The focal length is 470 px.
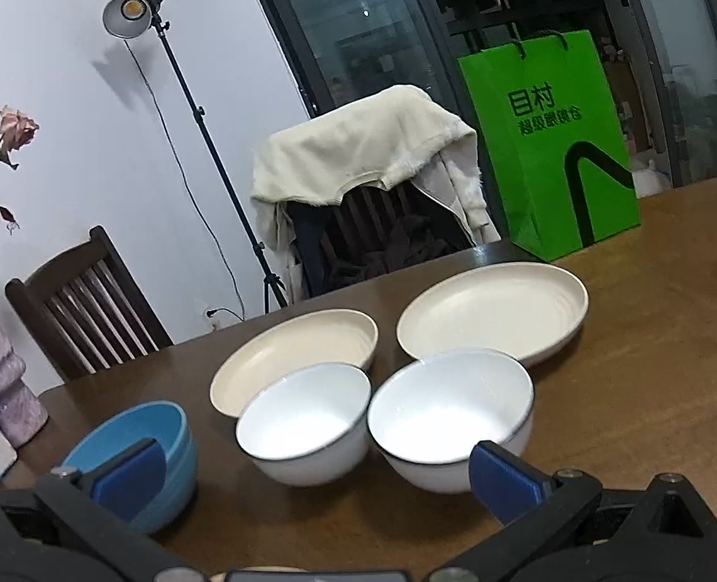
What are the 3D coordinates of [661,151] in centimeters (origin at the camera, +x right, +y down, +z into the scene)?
(241.0, -115.2, 301.9)

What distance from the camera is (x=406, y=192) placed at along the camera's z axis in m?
1.37

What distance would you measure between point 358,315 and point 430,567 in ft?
1.08

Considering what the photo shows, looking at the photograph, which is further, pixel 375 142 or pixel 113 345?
pixel 375 142

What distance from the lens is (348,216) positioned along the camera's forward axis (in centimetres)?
139.0

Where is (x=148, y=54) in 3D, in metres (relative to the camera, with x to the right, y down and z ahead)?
(-0.761, -0.910, 1.471)

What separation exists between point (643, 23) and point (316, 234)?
6.320 feet

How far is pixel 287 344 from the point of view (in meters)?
0.57

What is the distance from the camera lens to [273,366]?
545 mm

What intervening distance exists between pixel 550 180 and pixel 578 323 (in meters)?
0.23

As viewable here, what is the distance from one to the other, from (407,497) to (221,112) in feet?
5.51

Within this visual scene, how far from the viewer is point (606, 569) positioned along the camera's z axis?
51mm

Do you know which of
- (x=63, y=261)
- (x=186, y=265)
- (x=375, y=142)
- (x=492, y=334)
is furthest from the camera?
(x=186, y=265)

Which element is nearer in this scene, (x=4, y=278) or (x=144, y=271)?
(x=4, y=278)

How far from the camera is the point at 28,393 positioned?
0.64m

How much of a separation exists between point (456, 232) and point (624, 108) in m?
2.94

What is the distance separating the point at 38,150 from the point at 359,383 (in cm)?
117.4

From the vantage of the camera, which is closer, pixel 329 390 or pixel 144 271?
pixel 329 390

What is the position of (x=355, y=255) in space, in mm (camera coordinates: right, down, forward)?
(-8, -108, 1420)

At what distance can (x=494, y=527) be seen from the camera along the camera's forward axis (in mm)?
263

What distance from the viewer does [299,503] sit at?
33.7 centimetres

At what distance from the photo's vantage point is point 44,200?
100.5cm

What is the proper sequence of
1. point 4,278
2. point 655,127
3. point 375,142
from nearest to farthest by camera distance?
1. point 4,278
2. point 375,142
3. point 655,127
